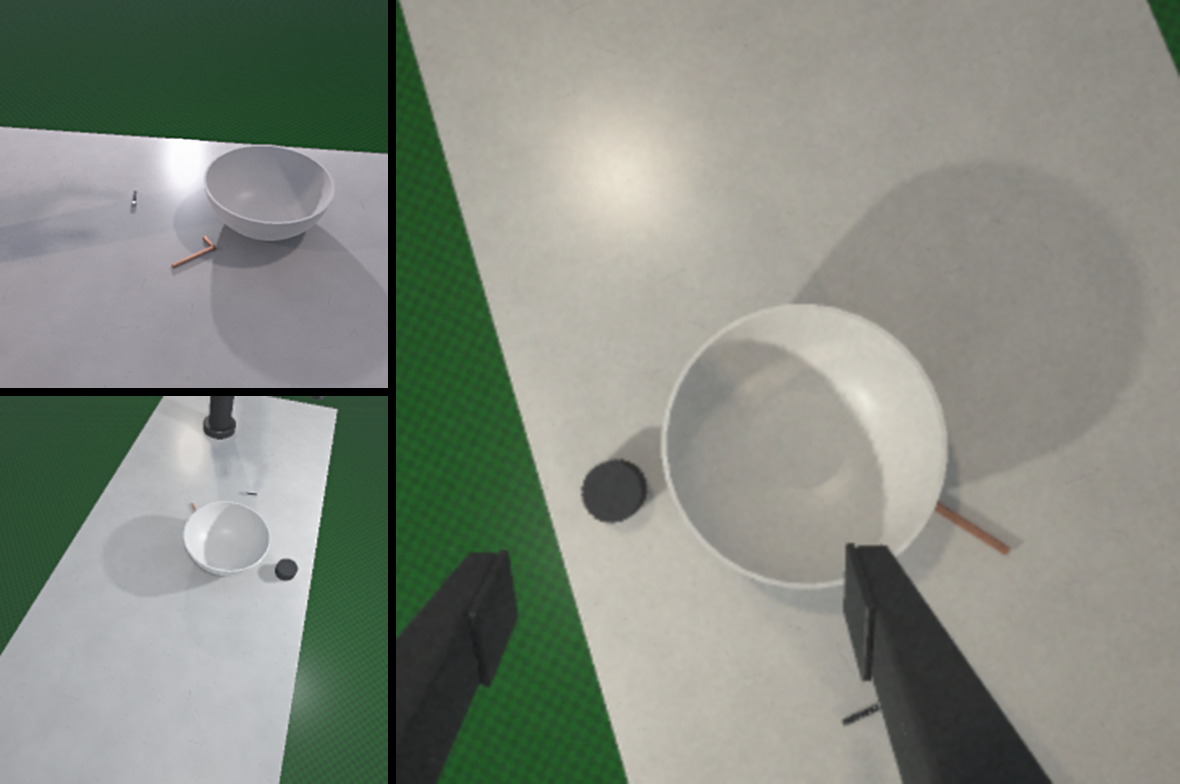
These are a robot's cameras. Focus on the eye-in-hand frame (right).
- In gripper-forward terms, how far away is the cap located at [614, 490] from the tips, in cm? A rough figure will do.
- Roughly 28 centimetres.
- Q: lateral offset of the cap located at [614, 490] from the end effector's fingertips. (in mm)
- Something like 60 millimetres to the left.
